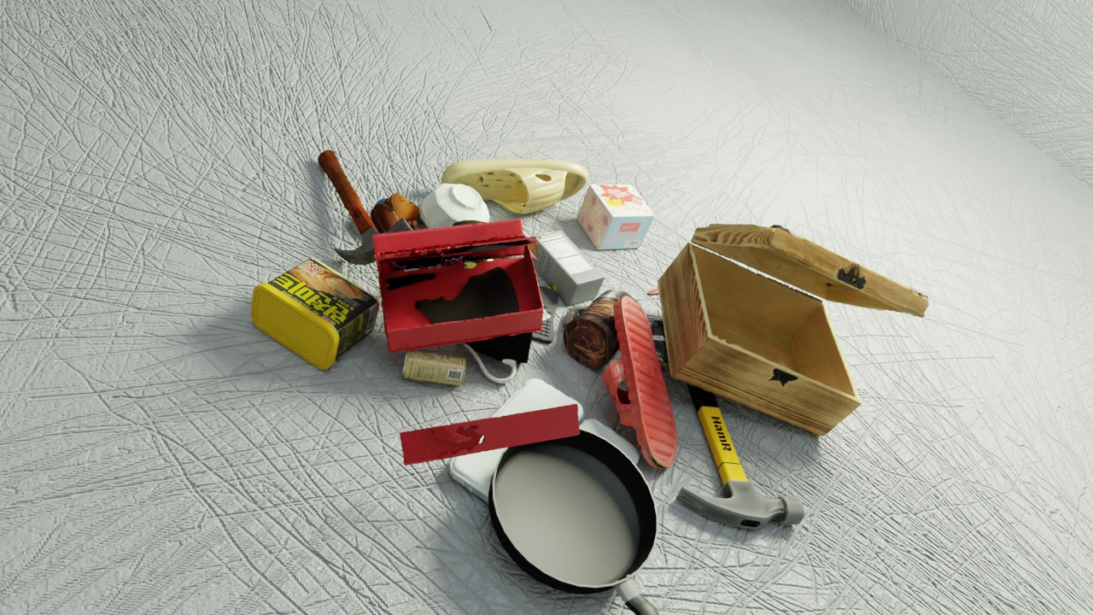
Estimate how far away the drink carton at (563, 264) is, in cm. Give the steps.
Edge pixels: (537, 237), (595, 297)
Physical span ≈ 13.6 cm
Span in the image = √((595 − 537)² + (297 − 237)²) = 83 px
Focal length ≈ 780 px
Depth = focal length × physical span ÷ span in the image = 780 × 13.6 ÷ 83 = 127.8 cm
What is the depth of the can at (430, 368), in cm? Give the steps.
Edge pixels: (403, 362), (465, 371)
Physical span ≈ 8.3 cm
Span in the image = √((465 − 403)² + (371 − 362)²) = 63 px
Depth = focal length × physical span ÷ span in the image = 780 × 8.3 ÷ 63 = 102.8 cm
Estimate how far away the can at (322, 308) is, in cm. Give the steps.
Edge pixels: (257, 285), (352, 347)
Physical span ≈ 14.9 cm
Span in the image = √((352 − 257)² + (347 − 285)²) = 113 px
Depth = focal length × physical span ÷ span in the image = 780 × 14.9 ÷ 113 = 102.8 cm
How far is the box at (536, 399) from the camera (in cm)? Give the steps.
Edge pixels: (452, 479), (624, 438)
Physical span ≈ 22.2 cm
Span in the image = √((624 − 452)² + (479 − 438)²) = 177 px
Depth = focal length × physical span ÷ span in the image = 780 × 22.2 ÷ 177 = 97.8 cm
